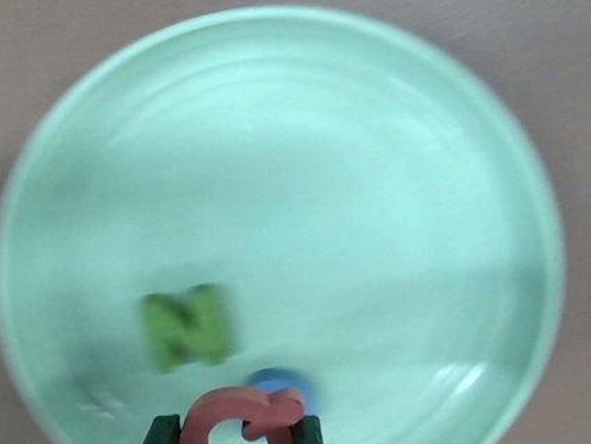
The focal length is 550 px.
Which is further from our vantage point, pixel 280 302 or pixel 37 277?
pixel 280 302

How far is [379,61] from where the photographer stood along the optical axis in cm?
18.2

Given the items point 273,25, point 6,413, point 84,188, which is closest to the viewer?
point 273,25

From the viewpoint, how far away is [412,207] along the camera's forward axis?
8.10 inches

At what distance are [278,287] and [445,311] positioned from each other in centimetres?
6.6

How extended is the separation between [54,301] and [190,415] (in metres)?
0.086

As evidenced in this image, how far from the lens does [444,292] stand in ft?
0.699

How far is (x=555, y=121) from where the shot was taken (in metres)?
0.203

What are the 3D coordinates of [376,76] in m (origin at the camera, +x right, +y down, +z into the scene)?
(0.028, -0.049, 0.189)

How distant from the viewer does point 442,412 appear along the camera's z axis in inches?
8.52

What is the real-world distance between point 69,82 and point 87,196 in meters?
0.042

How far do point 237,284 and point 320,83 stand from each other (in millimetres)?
81

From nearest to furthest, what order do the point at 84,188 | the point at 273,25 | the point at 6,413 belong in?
the point at 273,25
the point at 84,188
the point at 6,413

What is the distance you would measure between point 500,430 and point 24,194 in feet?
0.628

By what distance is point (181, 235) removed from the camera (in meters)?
0.206

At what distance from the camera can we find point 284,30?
176mm

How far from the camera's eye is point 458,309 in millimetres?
214

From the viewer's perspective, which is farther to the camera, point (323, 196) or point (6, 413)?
point (6, 413)

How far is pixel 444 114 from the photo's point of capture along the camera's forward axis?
0.623ft

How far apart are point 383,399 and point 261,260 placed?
3.06 inches

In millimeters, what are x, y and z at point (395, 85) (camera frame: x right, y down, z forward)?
(34, -47, 189)

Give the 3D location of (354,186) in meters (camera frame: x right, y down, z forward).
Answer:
(0.022, -0.013, 0.204)

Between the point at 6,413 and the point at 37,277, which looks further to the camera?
the point at 6,413
